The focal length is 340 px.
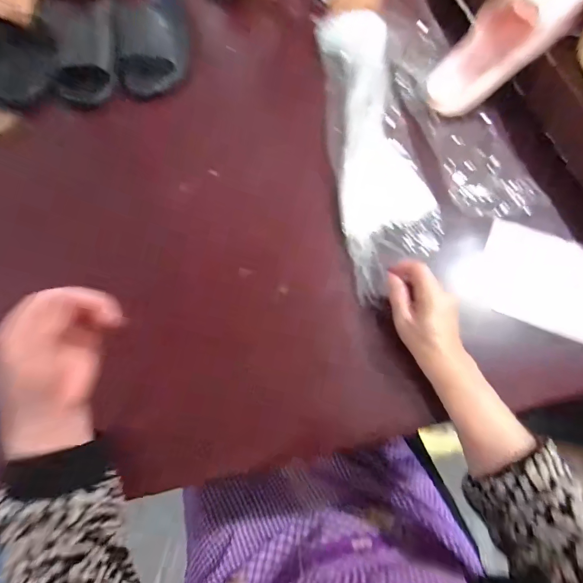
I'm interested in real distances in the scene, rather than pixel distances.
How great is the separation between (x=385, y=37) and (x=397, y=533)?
78.3cm

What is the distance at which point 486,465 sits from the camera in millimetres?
328

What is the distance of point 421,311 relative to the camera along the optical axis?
0.359 m

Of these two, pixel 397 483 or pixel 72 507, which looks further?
pixel 397 483

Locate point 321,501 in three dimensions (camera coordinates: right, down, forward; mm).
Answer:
(44, 295, 489)

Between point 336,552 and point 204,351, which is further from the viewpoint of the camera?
point 204,351

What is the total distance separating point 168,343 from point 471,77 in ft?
2.430

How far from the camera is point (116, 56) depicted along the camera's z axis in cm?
57.5

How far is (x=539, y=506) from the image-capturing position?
11.76 inches

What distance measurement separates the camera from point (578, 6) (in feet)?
1.514

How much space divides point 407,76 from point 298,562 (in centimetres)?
72.9

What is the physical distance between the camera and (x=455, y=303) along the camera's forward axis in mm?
351

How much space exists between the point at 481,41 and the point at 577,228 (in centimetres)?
31.8

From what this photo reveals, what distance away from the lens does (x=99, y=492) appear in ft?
1.032

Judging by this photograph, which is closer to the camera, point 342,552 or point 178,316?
point 342,552

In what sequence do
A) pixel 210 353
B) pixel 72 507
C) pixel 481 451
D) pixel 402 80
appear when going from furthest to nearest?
1. pixel 210 353
2. pixel 402 80
3. pixel 481 451
4. pixel 72 507

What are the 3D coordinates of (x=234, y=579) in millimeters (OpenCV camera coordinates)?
(-73, 375, 458)

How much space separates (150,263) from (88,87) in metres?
0.327

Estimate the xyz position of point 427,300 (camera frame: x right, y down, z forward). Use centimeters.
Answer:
(14.4, 0.9, 35.6)

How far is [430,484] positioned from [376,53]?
27.89 inches

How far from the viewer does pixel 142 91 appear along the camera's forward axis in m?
0.609

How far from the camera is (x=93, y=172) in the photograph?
646 millimetres

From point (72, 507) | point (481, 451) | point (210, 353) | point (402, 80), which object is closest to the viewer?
point (72, 507)
